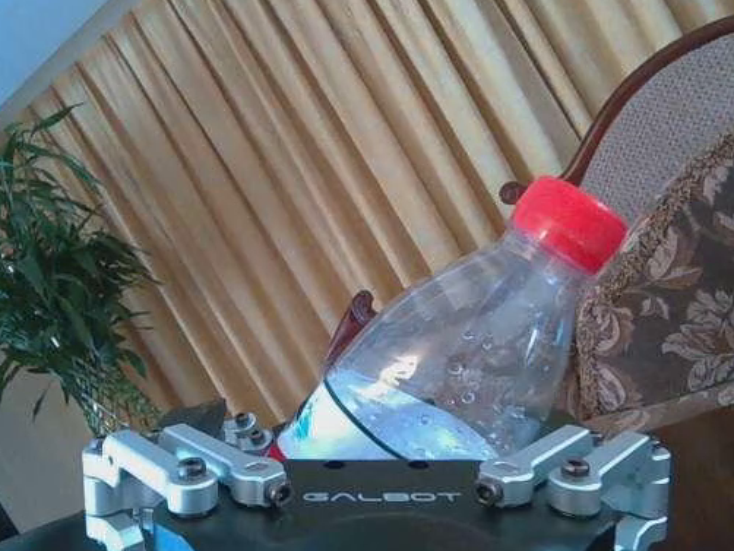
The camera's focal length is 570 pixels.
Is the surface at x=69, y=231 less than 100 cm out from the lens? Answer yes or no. No.
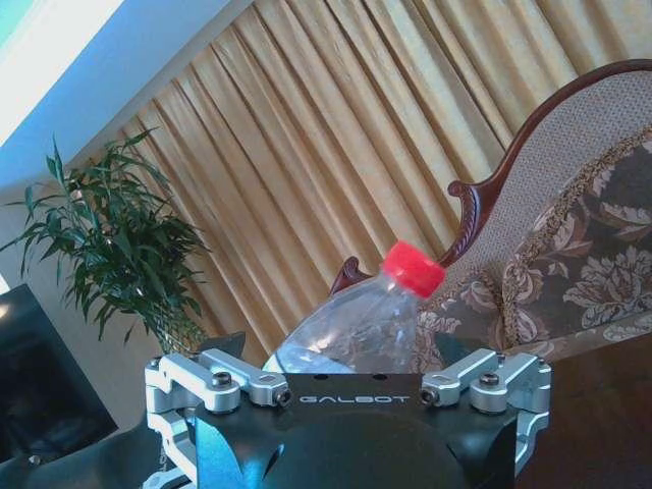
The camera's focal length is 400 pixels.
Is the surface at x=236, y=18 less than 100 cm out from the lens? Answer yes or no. No.
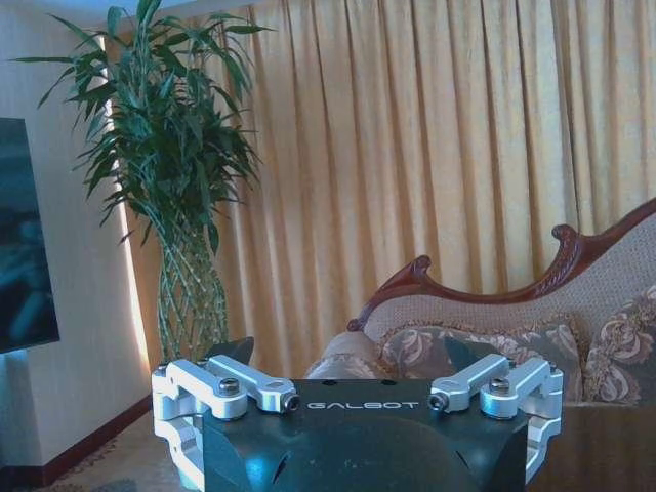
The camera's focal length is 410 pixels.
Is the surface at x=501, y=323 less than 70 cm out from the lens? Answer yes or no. No.
